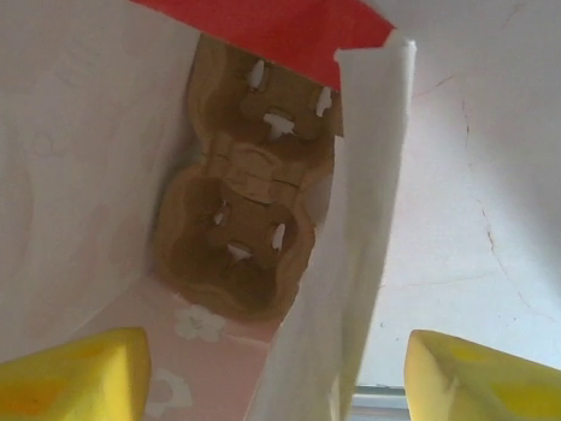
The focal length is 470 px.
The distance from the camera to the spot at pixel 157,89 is 27 centimetres.
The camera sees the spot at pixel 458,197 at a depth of 32 centimetres.
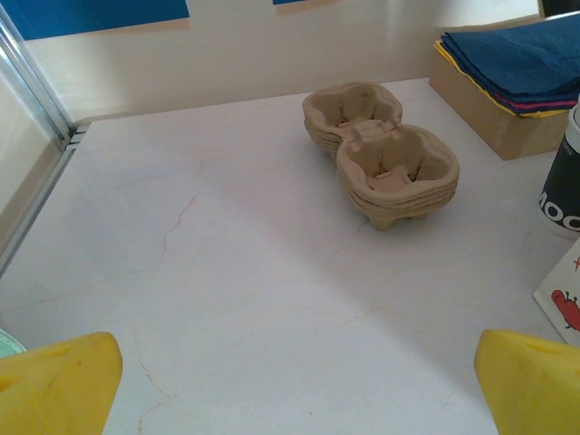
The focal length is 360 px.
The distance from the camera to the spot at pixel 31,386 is 7 centimetres.
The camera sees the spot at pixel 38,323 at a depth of 34 centimetres.
